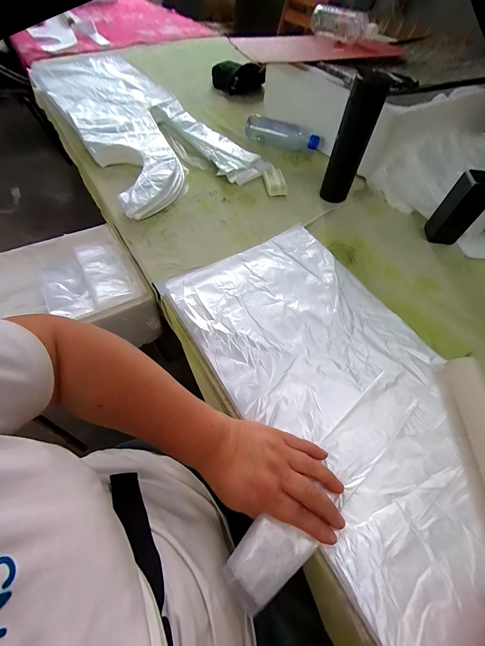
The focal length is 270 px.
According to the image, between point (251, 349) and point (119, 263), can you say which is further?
point (119, 263)

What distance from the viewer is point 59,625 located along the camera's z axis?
0.15 metres

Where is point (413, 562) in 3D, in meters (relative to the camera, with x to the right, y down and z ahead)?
(0.178, 0.248, 0.284)

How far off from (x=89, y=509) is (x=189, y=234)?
499 millimetres

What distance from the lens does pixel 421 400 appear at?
37.5cm

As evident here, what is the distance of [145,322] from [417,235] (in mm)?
614

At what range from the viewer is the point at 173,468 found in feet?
1.31

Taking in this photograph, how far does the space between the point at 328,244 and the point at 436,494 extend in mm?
435

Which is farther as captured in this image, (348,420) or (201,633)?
(348,420)

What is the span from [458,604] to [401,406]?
0.628ft

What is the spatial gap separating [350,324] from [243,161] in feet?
1.64

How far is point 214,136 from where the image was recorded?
725 millimetres

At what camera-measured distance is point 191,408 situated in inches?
12.08

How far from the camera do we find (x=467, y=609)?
0.868 feet

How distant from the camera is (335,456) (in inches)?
13.21

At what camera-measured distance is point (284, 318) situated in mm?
443

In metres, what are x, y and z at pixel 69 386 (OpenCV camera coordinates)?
(-0.188, 0.069, 0.297)

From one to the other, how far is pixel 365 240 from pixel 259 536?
54.6cm

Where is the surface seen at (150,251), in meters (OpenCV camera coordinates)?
(-0.188, -0.146, 0.557)

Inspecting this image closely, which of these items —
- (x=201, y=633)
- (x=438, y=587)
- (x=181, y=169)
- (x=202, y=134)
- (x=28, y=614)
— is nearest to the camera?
(x=28, y=614)

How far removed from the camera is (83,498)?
0.21m

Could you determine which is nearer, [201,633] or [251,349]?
[201,633]

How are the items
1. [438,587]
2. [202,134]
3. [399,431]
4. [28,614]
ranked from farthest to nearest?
[202,134]
[399,431]
[438,587]
[28,614]
